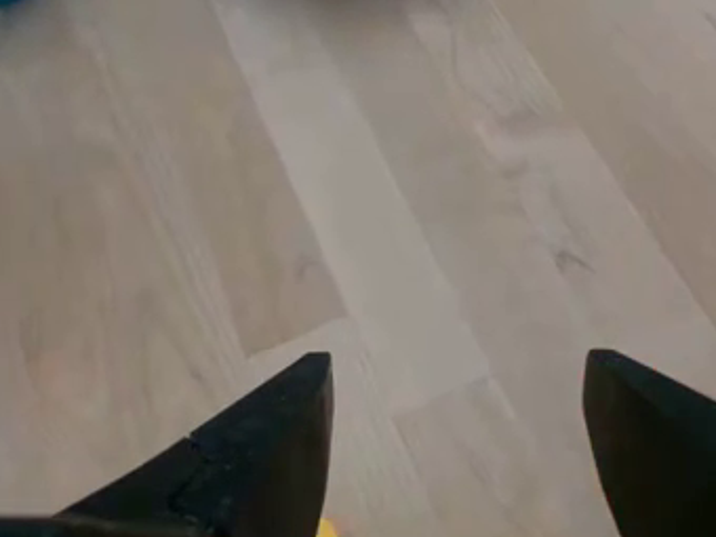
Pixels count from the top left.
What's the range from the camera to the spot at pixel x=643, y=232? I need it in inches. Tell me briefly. Along the camera's viewing axis, the spot at pixel x=643, y=232 is 11.8 inches out.
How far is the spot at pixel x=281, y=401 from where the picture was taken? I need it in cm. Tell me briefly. Measured from the camera, the spot at pixel x=281, y=401 is 8.6 centimeters away.
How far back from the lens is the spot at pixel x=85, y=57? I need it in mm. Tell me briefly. Measured from the camera, the spot at pixel x=85, y=57 is 374 millimeters away.
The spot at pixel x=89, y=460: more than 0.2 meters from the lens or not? Yep.
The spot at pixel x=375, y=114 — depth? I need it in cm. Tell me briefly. From the lens, the spot at pixel x=375, y=114 is about 34.1 centimeters away.
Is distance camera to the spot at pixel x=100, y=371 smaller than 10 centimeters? Nope.
